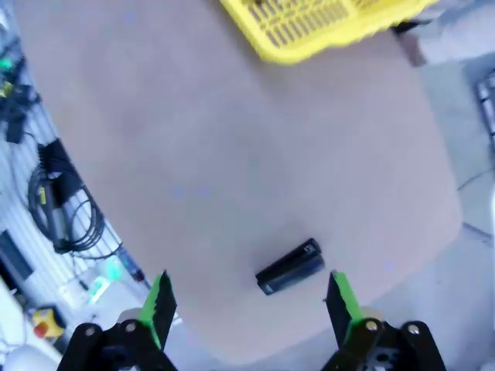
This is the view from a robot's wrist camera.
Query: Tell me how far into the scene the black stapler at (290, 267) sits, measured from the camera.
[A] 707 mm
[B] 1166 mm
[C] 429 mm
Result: [C]
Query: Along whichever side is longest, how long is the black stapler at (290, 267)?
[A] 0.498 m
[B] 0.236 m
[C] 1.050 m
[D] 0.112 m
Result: [D]
